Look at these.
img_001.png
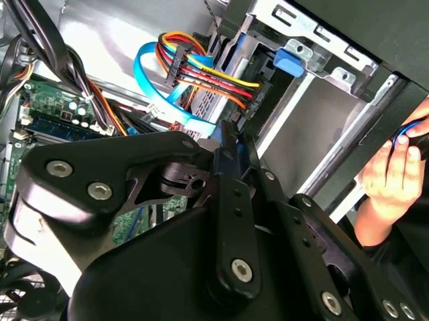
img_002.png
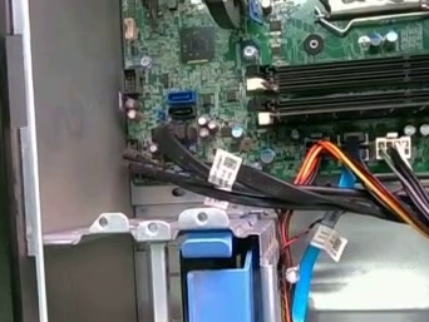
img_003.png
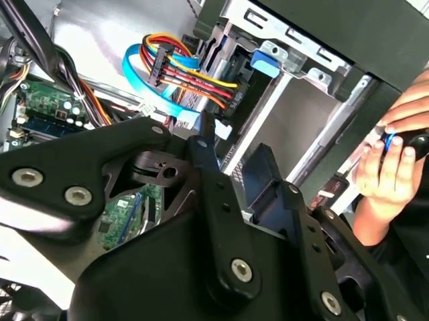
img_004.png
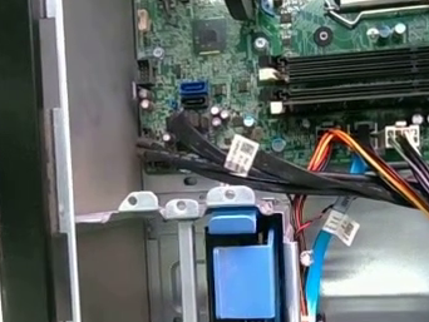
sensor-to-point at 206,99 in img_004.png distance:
319 millimetres
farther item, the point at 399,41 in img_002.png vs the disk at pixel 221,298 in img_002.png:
The point at 399,41 in img_002.png
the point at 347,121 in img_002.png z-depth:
295 millimetres
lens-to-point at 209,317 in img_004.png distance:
181 millimetres
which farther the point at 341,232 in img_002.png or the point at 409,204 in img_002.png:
The point at 341,232 in img_002.png
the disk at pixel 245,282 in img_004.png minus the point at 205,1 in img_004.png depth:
-152 millimetres
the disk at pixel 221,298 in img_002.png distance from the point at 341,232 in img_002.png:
164 millimetres
